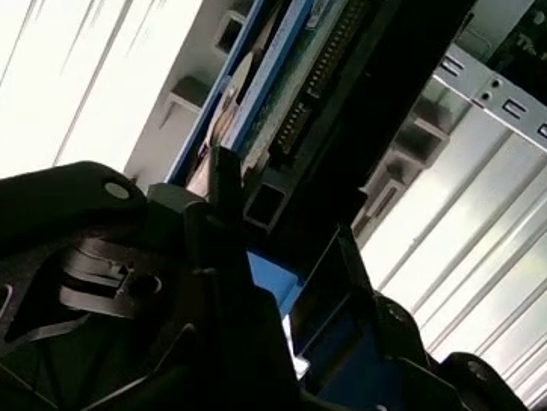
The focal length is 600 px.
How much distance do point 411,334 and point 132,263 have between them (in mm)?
56

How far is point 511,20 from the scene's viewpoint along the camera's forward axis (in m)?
0.295

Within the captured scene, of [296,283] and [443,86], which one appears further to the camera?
[443,86]

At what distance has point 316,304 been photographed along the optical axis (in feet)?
0.446

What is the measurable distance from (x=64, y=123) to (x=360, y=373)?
423mm

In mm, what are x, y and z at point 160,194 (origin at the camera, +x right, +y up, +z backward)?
(-24, 2, -125)

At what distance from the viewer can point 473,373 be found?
0.390 ft

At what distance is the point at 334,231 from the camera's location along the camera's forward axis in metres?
0.142

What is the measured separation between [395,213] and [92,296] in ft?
1.374

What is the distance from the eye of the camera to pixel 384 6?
13.2 cm

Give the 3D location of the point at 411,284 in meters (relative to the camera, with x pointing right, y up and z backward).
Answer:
(0.120, -0.070, -0.527)

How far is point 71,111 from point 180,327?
1.368 ft

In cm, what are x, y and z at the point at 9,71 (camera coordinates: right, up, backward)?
(-20.7, 10.5, -46.3)

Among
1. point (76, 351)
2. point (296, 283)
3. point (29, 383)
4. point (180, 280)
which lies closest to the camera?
point (180, 280)

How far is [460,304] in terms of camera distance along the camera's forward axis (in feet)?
1.749

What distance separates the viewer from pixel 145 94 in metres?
0.468

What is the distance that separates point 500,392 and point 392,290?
1.377ft

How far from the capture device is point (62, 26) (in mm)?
449

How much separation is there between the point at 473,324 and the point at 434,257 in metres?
0.079

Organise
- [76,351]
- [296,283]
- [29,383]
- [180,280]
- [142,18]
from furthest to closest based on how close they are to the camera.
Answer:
[29,383], [76,351], [142,18], [296,283], [180,280]

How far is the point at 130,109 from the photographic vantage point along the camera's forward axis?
0.473 m

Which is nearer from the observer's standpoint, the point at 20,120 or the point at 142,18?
the point at 142,18

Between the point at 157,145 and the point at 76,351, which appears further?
the point at 76,351
